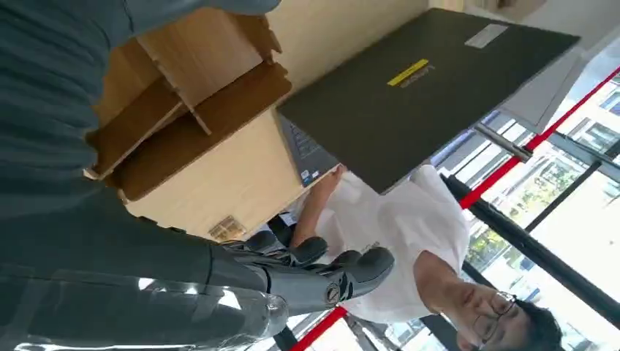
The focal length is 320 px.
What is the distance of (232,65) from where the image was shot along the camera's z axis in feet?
1.09

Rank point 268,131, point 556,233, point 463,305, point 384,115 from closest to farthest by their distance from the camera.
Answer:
point 384,115 → point 268,131 → point 463,305 → point 556,233

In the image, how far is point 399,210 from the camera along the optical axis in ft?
3.05

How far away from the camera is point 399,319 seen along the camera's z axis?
0.88 metres

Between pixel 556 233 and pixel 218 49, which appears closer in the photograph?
pixel 218 49

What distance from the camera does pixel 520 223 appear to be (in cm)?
293.3

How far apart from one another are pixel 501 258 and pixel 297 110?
314.4cm

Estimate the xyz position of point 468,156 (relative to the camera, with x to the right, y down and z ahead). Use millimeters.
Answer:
(1596, -222, 3190)

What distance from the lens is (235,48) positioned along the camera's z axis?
1.075 ft

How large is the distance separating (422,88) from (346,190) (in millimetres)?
556

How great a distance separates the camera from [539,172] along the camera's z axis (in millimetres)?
2956

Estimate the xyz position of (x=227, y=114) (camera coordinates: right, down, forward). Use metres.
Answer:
(-0.082, -0.063, 0.314)

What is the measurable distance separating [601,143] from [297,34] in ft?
11.60

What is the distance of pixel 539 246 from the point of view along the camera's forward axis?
2.79 m

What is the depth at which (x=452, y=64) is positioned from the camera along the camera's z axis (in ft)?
1.48

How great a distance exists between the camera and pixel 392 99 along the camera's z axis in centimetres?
43.7

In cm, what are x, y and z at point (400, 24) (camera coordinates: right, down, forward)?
(15.8, -27.1, 55.5)

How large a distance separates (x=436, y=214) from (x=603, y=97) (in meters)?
3.11

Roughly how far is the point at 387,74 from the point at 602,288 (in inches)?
131.13

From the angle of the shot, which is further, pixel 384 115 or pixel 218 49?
pixel 384 115

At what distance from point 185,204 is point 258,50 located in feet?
0.98

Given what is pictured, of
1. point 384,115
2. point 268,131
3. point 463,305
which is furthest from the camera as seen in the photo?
point 463,305

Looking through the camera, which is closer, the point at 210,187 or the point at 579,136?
the point at 210,187
